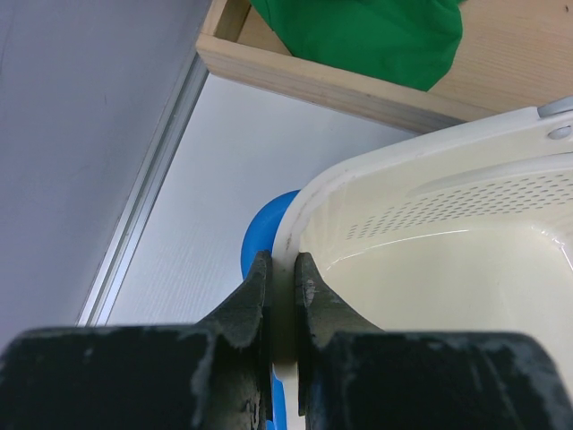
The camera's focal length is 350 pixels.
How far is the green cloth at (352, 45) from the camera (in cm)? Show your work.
True size ≈ 16.9 cm
Endpoints: (286, 45), (457, 45)
Size in pixels = 457 − 286 = 171 px
Depth = focal length × true size / size in pixels = 350 × 16.9 / 171 = 34.6 cm
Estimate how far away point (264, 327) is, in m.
0.082
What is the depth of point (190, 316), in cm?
33.9
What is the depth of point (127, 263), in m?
0.358
